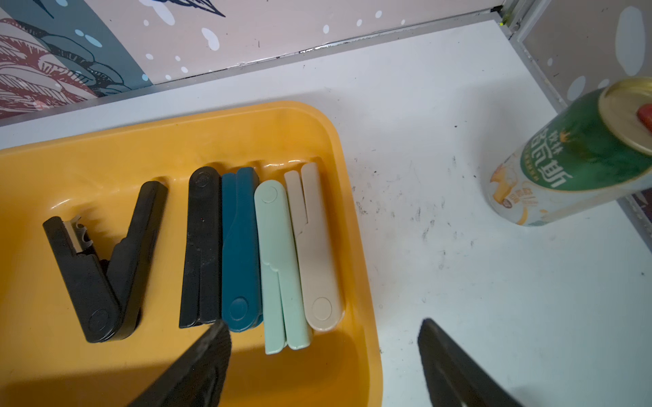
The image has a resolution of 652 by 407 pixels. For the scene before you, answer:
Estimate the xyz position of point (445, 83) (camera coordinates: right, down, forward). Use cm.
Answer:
(15.5, -14.0, 29.3)

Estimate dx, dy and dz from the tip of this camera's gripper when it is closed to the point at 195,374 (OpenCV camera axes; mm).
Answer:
(-41, 0, -23)

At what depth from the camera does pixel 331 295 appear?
0.615 feet

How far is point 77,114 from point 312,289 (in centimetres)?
39.9

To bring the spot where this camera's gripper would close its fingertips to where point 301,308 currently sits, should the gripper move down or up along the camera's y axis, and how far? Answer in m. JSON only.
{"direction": "down", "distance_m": 0.032}

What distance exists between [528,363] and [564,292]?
0.069 metres

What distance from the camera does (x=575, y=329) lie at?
0.640ft

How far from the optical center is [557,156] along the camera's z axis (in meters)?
0.157

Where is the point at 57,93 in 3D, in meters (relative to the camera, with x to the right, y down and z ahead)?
(-0.395, -0.149, 0.338)

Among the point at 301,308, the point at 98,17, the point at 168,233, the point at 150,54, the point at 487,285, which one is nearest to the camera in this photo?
the point at 301,308

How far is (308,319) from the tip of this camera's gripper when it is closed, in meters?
0.099

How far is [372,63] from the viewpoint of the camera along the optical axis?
313mm

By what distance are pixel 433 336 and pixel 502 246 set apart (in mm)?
192

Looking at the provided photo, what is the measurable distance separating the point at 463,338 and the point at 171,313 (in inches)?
10.46

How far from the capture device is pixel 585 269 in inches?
8.27

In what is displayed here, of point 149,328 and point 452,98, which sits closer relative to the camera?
point 149,328

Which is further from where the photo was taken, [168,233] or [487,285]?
[168,233]

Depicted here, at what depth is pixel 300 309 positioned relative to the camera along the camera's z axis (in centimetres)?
18.8

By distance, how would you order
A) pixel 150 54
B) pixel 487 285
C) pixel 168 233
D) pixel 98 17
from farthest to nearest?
pixel 150 54 > pixel 98 17 > pixel 168 233 > pixel 487 285

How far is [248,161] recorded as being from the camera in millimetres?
253

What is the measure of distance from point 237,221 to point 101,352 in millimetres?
166

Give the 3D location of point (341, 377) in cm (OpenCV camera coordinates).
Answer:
(1.4, 13.2, 18.3)

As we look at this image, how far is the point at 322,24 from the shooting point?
1.088 feet

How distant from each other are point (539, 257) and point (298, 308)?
0.229 metres

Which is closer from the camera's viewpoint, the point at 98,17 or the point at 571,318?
the point at 571,318

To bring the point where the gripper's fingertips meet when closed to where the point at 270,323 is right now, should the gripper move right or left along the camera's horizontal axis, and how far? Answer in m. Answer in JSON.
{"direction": "left", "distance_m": 0.045}

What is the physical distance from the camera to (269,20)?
0.315 metres
